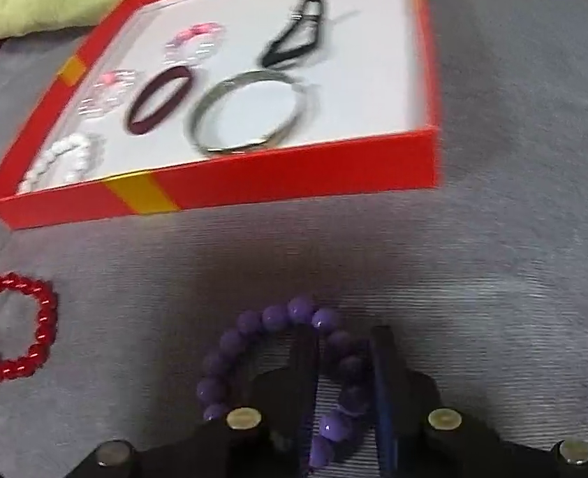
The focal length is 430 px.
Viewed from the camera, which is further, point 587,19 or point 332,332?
point 587,19

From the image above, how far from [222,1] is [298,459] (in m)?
0.35

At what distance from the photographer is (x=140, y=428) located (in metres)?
0.14

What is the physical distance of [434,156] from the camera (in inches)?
5.80

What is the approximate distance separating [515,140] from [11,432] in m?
0.26

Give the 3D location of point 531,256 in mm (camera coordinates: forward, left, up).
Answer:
(134, -83, -7)

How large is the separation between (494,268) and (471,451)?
0.276 ft

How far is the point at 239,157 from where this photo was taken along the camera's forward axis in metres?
0.16

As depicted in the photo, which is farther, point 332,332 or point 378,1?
point 378,1

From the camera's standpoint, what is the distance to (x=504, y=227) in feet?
0.47

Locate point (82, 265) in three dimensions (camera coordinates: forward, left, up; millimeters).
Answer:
(195, 106, -14)

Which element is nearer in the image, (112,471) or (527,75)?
(112,471)

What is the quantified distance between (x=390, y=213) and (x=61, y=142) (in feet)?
0.75

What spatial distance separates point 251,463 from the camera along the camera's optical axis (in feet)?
0.24

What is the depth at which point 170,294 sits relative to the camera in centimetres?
16.8

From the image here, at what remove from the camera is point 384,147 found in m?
0.15

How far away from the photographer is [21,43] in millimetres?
444
